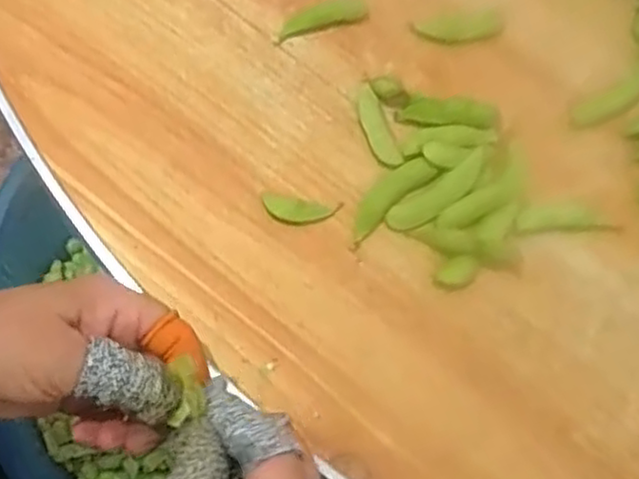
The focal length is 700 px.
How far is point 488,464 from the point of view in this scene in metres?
0.32

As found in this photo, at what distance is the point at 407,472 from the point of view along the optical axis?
0.31 meters

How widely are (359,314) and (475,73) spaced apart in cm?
14.2

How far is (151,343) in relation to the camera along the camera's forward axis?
0.28m

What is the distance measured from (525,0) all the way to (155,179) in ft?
0.71

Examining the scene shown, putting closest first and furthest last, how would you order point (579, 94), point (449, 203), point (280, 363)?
point (280, 363), point (449, 203), point (579, 94)

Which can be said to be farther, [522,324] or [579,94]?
[579,94]

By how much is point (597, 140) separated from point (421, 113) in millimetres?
89

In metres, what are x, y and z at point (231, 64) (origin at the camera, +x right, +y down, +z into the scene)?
(-0.047, -0.087, 0.366)

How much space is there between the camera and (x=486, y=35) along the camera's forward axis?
39.8cm

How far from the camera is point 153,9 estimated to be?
1.206 feet

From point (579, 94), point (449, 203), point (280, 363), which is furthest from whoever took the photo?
point (579, 94)

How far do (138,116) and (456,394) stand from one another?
20.2 cm

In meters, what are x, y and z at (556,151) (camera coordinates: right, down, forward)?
(0.111, -0.040, 0.381)

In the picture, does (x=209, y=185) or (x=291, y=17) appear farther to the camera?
(x=291, y=17)

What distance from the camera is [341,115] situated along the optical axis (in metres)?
0.37

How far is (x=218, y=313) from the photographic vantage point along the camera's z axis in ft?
1.05

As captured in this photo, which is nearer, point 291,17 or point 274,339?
point 274,339

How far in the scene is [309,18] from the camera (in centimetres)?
37.9

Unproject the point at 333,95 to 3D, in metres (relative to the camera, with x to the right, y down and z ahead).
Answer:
(0.004, -0.070, 0.370)

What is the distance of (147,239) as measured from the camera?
1.071ft

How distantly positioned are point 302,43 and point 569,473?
241 mm

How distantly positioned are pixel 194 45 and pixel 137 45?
0.03m
